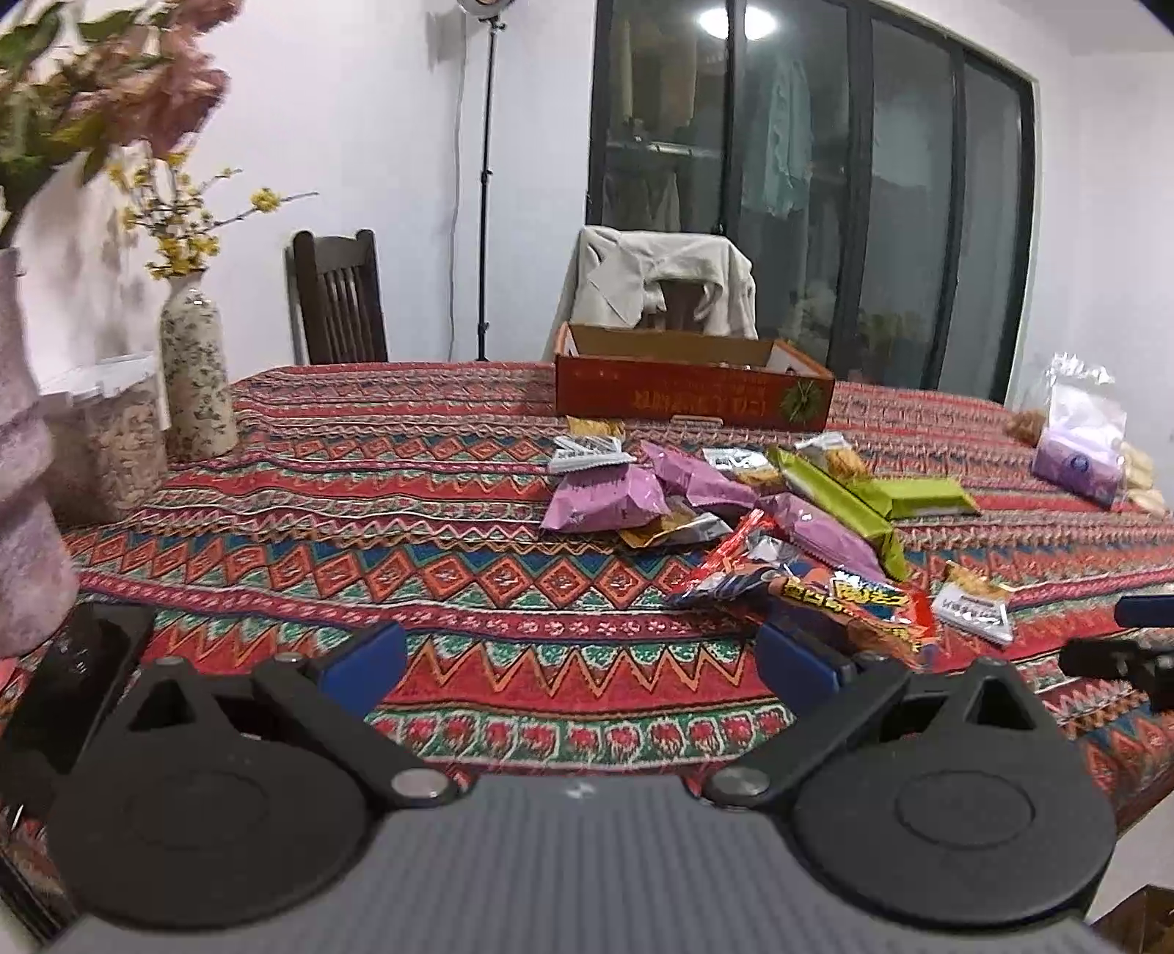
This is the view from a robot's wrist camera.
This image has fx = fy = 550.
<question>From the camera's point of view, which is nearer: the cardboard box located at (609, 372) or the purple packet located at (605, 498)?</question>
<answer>The purple packet is the nearer one.</answer>
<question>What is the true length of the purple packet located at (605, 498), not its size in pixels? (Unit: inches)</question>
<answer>3.1 in end to end.</answer>
